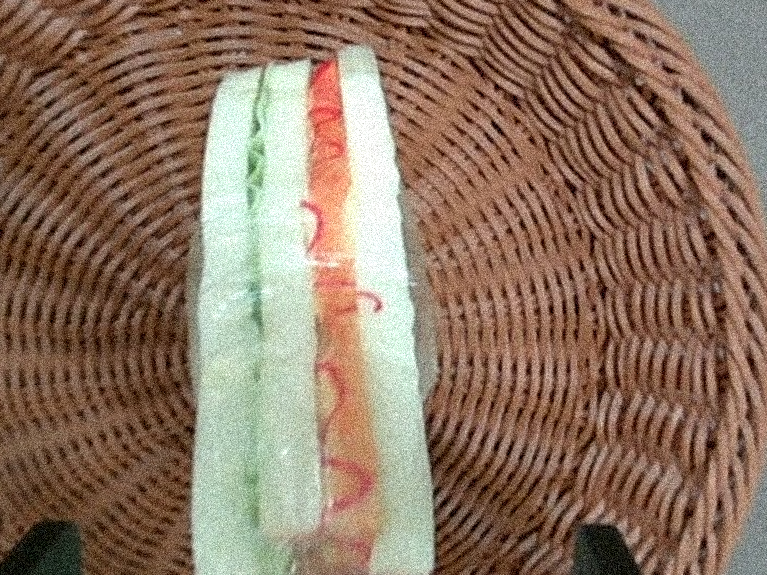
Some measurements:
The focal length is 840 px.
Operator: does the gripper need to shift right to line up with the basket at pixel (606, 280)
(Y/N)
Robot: Y
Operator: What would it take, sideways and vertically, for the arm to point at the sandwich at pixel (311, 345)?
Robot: Left by 6 millimetres and up by 32 millimetres
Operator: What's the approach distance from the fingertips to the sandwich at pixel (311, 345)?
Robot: 26 millimetres
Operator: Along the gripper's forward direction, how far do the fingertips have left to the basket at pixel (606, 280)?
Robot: 116 millimetres
